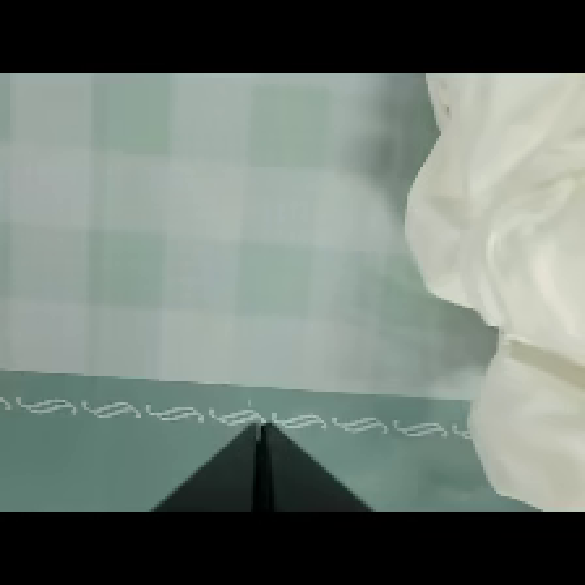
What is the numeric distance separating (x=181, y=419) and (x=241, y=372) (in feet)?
0.148

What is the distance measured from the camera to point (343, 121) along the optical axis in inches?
12.77

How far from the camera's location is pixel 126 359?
34.4 cm

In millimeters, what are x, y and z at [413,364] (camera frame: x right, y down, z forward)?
(95, 23, 357)

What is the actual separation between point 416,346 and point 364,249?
0.219 feet

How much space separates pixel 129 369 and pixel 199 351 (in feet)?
0.137

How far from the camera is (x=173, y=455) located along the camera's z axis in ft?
1.172

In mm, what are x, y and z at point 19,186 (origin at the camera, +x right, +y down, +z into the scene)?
(-125, -74, 321)

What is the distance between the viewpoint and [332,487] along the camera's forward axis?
14.4 centimetres

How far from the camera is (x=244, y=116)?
320mm

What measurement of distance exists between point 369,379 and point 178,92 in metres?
0.194

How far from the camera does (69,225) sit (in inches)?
12.86

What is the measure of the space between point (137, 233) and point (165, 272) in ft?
0.087

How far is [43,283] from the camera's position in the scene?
0.332 m

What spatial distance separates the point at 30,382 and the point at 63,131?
0.460ft

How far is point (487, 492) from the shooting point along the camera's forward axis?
37.9 centimetres

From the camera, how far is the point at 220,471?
152mm

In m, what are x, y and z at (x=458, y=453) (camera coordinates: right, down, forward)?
(0.127, 0.080, 0.371)
